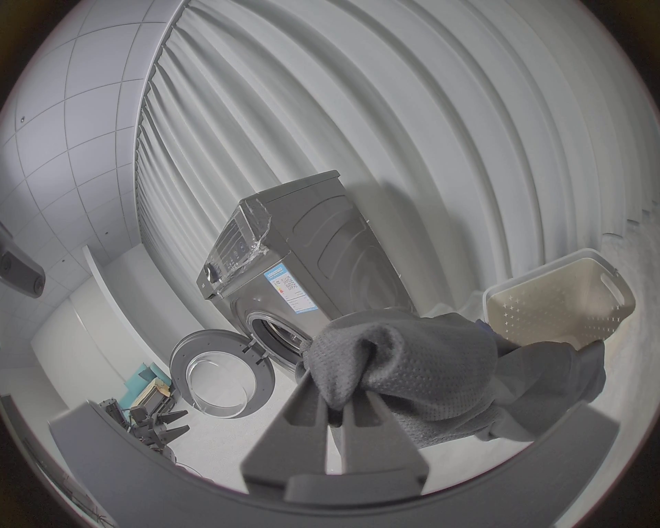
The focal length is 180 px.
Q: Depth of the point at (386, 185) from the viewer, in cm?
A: Roughly 68.4 centimetres.
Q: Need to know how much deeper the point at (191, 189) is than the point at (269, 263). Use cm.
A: Roughly 79.3 centimetres.
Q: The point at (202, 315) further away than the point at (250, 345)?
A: Yep.
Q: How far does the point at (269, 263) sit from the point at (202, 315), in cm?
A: Roughly 366.9 centimetres.
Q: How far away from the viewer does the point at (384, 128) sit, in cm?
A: Roughly 54.8 centimetres.
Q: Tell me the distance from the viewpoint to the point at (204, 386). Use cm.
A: Roughly 57.4 centimetres.
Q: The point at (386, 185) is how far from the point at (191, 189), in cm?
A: Roughly 140.9 centimetres.
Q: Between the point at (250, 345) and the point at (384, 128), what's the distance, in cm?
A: Roughly 98.7 centimetres.
